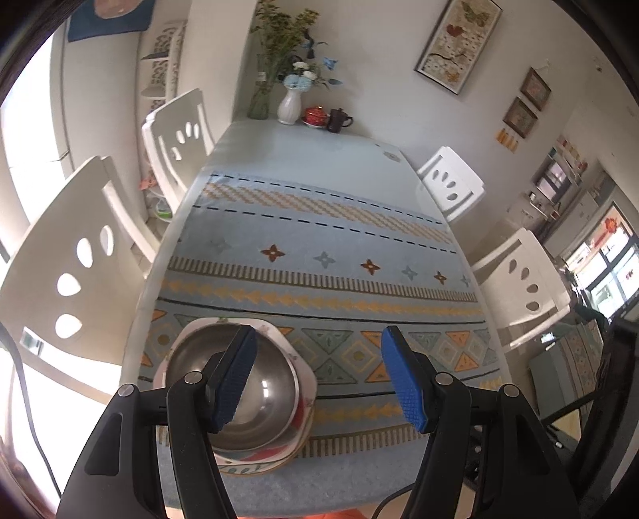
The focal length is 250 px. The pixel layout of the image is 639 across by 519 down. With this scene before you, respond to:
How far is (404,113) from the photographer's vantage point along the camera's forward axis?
95.2 centimetres

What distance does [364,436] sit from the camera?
0.29m

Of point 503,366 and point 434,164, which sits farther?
point 434,164

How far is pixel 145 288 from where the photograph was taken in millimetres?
330

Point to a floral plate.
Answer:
(298, 359)

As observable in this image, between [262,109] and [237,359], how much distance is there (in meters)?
1.04

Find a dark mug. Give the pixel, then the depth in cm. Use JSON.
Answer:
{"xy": [338, 120], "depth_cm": 92.5}

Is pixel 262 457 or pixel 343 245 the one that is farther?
pixel 343 245

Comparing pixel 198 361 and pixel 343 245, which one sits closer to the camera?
pixel 198 361

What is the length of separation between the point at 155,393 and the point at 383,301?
431 mm

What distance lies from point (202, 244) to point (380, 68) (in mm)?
1014

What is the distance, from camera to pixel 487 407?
0.06 metres

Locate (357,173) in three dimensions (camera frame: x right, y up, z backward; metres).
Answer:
(0.132, 0.305, -0.757)

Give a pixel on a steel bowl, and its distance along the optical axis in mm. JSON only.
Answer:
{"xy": [268, 383], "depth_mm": 214}

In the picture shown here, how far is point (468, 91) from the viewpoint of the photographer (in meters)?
0.81

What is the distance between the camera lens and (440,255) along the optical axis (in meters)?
0.61

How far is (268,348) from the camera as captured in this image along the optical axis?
0.22 metres

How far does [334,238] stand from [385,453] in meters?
0.42

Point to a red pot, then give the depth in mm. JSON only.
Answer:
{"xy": [316, 116], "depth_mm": 889}

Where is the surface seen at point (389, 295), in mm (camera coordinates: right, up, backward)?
(144, -57, -469)

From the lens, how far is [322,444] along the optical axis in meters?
0.27
